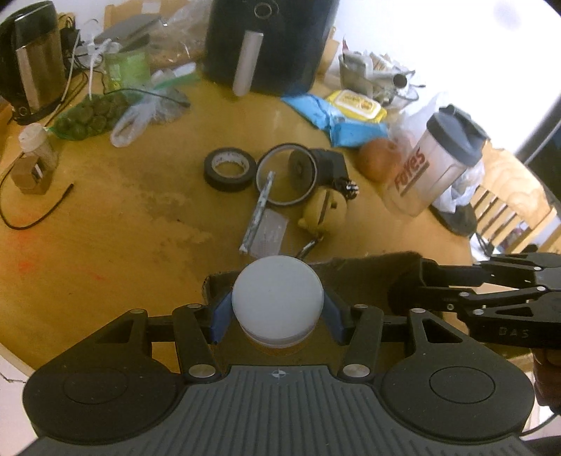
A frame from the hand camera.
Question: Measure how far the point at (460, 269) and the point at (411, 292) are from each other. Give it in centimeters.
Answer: roughly 5.3 cm

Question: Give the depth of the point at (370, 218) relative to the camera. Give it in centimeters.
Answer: Around 38.1 cm.

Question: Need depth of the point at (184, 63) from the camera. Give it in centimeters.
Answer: 50.2 cm or so.

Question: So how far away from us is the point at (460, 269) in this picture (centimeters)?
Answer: About 18.7 cm from the camera.

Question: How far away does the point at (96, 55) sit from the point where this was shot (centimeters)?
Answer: 27.4 cm or so.

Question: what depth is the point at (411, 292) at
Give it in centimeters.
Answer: I'd estimate 19.1 cm.

